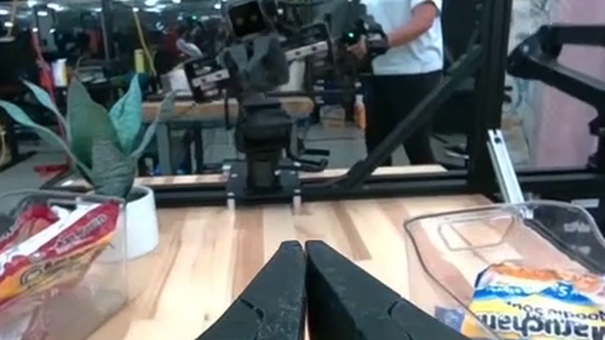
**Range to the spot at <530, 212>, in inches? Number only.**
18.8

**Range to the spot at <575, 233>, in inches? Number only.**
18.0

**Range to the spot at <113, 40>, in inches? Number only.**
154.5

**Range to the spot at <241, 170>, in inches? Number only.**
34.2

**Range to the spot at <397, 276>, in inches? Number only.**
22.0

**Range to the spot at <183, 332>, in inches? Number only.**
17.5

